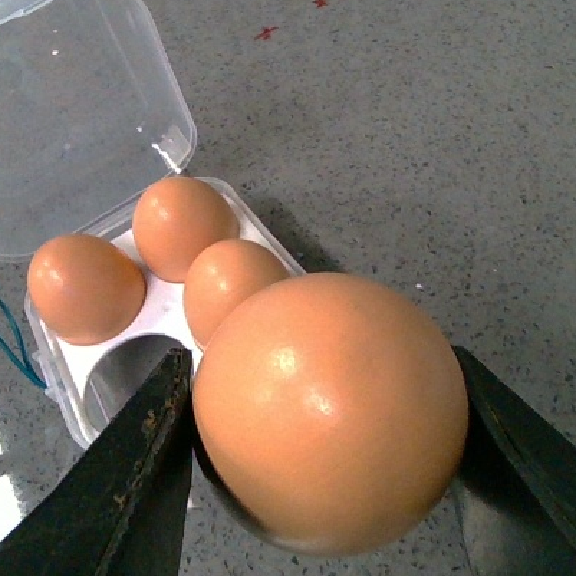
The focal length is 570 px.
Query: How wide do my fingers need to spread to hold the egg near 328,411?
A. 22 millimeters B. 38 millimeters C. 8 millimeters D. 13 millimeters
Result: B
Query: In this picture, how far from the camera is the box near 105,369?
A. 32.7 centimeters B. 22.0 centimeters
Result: B
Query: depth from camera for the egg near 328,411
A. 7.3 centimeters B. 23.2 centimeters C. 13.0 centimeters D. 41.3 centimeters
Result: A
